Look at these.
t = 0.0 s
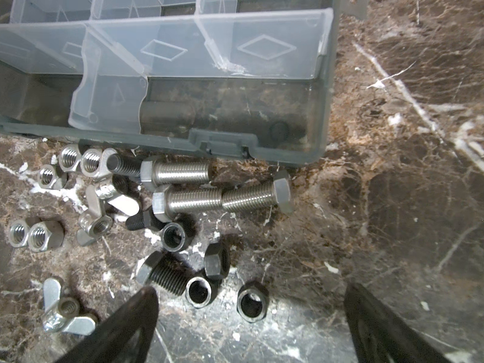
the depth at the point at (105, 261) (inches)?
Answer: 7.3 inches.
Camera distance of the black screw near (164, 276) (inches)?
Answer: 6.0 inches.
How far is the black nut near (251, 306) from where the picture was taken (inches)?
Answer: 5.6 inches.
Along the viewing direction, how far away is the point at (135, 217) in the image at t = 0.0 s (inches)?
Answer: 6.6 inches.
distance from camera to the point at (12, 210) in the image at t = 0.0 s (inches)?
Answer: 8.6 inches.
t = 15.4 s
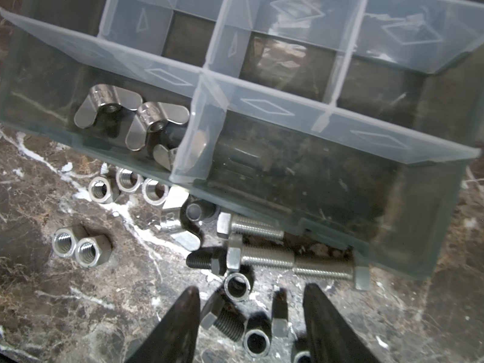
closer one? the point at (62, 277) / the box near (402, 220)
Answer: The box near (402, 220).
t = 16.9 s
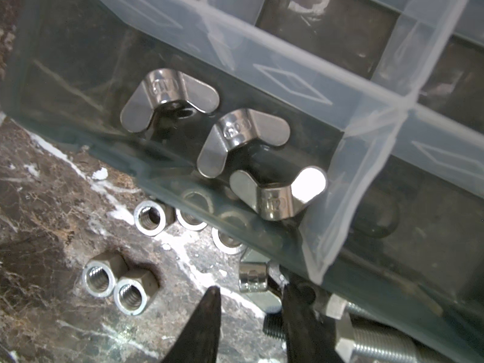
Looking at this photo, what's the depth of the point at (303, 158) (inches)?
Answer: 4.7 inches.
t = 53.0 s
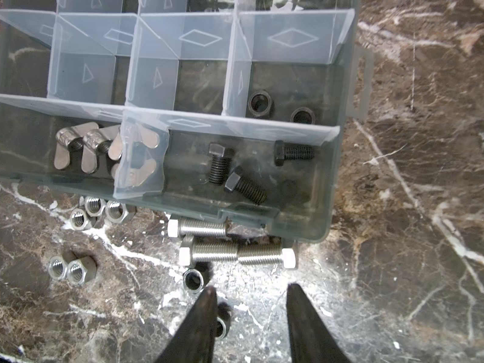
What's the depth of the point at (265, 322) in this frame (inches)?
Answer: 7.2 inches.
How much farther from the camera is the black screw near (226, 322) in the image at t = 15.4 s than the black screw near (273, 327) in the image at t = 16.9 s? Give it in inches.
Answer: 1.2 inches.
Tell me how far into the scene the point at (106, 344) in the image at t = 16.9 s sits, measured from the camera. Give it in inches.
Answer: 6.3 inches.
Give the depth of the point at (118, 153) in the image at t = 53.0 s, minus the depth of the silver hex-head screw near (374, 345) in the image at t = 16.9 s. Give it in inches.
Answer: 3.7 inches.
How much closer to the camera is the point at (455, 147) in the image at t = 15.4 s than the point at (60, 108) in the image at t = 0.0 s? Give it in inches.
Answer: 4.7 inches.
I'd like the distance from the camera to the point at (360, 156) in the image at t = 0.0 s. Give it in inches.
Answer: 5.4 inches.
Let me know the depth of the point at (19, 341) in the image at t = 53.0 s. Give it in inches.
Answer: 9.9 inches.
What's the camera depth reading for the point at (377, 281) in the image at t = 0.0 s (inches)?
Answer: 5.1 inches.
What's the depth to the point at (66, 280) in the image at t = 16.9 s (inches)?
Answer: 6.3 inches.
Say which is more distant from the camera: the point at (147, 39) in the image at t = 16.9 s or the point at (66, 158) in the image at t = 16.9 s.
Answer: The point at (66, 158) in the image at t = 16.9 s.
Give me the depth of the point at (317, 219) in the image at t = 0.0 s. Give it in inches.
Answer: 5.6 inches.
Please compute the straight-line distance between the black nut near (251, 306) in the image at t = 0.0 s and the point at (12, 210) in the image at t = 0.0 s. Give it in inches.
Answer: 10.0 inches.
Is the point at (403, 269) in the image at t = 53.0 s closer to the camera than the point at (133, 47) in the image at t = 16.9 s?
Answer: No.
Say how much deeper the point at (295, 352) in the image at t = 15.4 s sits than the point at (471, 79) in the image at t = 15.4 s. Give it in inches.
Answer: 1.7 inches.
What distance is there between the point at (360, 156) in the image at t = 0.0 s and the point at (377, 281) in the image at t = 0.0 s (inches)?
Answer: 3.1 inches.
